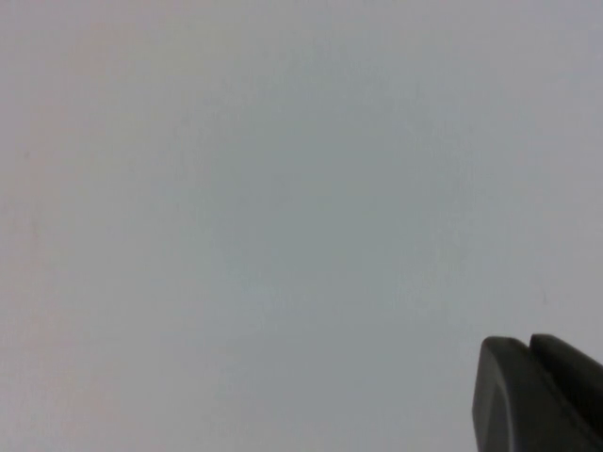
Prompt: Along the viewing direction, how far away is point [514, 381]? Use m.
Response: 0.093 m

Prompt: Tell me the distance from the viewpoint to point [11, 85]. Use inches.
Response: 13.2 in

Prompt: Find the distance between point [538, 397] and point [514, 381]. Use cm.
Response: 0.6 cm

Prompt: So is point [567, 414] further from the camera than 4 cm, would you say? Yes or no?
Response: Yes

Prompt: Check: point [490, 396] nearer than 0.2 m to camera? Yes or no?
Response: Yes

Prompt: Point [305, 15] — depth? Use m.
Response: 0.340 m

